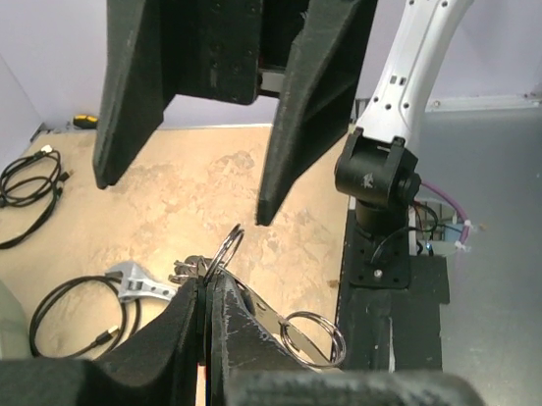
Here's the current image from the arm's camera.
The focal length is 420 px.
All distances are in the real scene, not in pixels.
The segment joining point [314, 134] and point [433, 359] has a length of 38.5 centimeters.
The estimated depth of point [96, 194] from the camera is 74.5 centimeters.
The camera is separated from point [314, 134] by 15.3 centimeters.
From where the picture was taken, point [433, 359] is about 45.3 centimeters away.
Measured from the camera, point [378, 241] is 55.4 centimeters away.
